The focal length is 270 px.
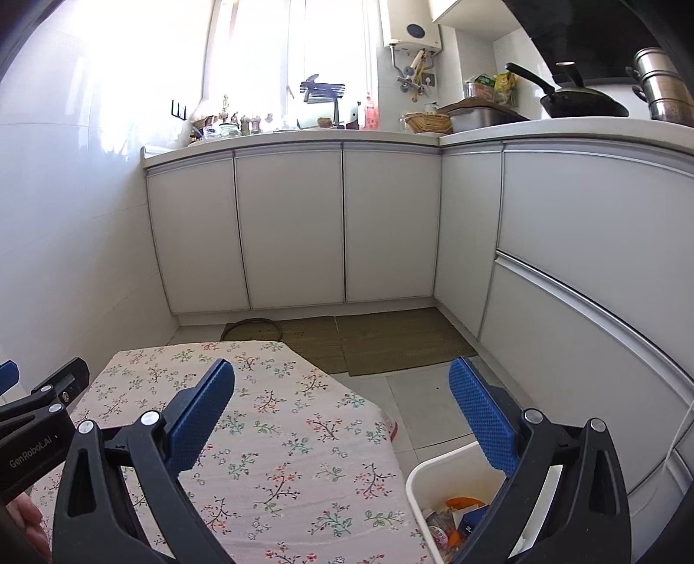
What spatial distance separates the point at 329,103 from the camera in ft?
3.70

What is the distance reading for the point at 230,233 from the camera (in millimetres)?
950

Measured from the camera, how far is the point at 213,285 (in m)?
1.02

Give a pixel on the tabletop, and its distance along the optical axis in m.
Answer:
(269, 451), 0.312 m

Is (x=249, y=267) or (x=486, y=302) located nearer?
(x=486, y=302)

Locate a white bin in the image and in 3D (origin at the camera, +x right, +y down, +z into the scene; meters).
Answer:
[434, 473], at (0.125, 0.253, 0.282)

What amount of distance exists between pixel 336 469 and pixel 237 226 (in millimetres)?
894

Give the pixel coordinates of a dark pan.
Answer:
[581, 102]

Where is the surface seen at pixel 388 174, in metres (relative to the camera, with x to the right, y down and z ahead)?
(0.177, -0.429, 0.946)

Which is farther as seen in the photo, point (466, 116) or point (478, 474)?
point (466, 116)

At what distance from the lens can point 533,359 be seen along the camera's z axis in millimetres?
548

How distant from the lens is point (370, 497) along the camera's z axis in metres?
0.25

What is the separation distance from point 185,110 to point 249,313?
1.17 meters

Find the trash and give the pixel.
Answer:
[460,516]

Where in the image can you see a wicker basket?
[427,122]

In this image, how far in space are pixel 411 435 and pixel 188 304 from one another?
101.1cm

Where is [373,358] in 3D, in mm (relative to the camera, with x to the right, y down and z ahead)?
(110, 251, 915)

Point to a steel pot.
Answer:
[664, 87]

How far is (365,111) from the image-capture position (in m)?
1.32

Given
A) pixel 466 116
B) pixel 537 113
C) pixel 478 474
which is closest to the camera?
pixel 478 474

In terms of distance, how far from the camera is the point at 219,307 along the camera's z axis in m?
1.07

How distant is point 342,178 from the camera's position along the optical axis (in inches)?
36.70

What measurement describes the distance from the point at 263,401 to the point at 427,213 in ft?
3.02
